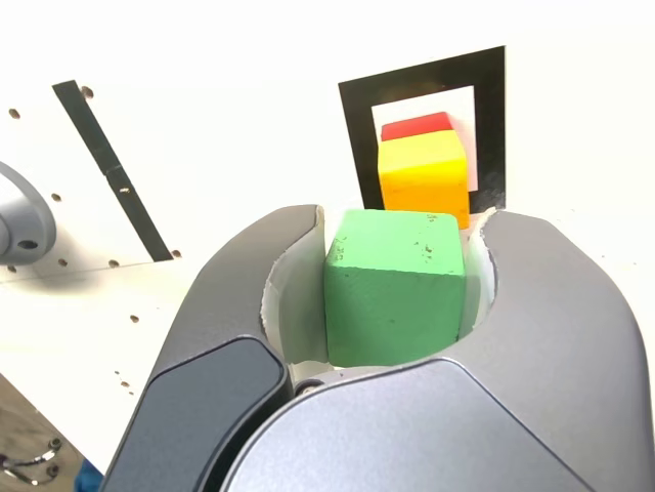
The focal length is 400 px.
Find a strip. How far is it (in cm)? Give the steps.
Pixel: (69, 94)
Edges: (63, 83), (162, 260)
Size in pixels = √((162 − 63)² + (260 − 83)²) = 203 px
True size ≈ 14.8 cm
Depth = focal length × true size ÷ size in pixels = 400 × 14.8 ÷ 203 = 29.2 cm
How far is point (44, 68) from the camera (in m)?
0.263
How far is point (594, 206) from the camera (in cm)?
26.9
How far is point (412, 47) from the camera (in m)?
0.230
